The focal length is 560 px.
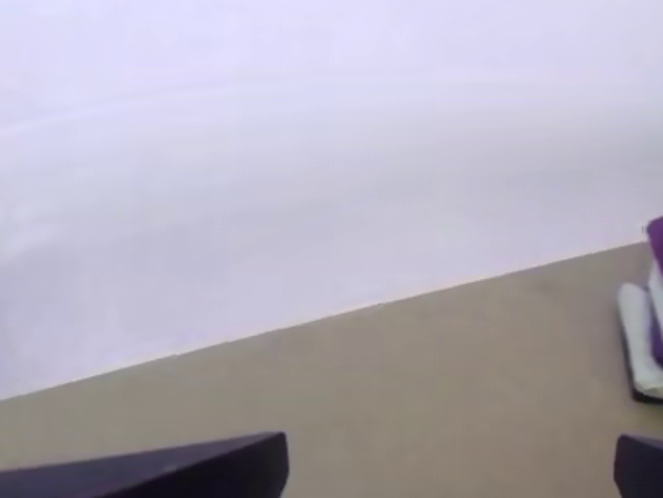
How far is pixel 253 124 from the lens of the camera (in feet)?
1.891

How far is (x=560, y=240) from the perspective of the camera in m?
0.844

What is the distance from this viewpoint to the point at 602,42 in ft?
2.230

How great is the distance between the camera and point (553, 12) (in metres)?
0.630

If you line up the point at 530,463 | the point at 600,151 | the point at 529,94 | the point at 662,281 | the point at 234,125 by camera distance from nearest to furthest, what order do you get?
1. the point at 530,463
2. the point at 662,281
3. the point at 234,125
4. the point at 529,94
5. the point at 600,151

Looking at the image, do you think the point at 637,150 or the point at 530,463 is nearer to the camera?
the point at 530,463

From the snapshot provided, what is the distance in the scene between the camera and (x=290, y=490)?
402mm

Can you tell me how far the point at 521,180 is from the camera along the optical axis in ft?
2.467

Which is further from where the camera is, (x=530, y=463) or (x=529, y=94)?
(x=529, y=94)

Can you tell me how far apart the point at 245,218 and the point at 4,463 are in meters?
0.362

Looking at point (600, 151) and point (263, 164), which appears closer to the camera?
point (263, 164)

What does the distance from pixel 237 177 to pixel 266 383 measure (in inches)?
8.81

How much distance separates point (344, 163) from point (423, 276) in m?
0.221

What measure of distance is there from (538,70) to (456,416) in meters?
0.462

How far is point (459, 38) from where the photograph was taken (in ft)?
1.999

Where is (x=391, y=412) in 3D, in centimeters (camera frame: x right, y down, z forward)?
(5.0, 14.2, 47.1)

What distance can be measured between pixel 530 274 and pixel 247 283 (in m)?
0.347

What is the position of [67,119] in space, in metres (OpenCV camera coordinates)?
(-0.263, -0.129, 0.497)

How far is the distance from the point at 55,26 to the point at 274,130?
0.259 metres

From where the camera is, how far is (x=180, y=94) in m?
0.532

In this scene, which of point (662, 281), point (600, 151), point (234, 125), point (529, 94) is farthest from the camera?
point (600, 151)

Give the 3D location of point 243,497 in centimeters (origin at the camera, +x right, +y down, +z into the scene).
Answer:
(-1.6, 4.1, 8.8)

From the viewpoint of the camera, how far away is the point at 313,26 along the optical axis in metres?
0.546
